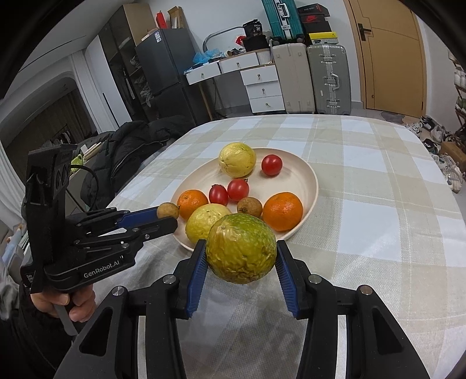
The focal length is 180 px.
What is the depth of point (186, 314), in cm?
6.1
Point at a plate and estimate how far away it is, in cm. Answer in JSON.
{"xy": [296, 178], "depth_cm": 24.2}
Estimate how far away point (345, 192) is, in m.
0.208
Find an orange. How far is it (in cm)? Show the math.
Location: (282, 213)
Endpoints: (269, 198), (296, 225)
Apparent size = √((296 - 269)² + (225 - 198)²) = 38 px
Actual size ≈ 4.0 cm
Depth = focal length · actual size / apparent size = 180 · 4.0 / 38 = 18.9 cm
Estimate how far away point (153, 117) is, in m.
2.151
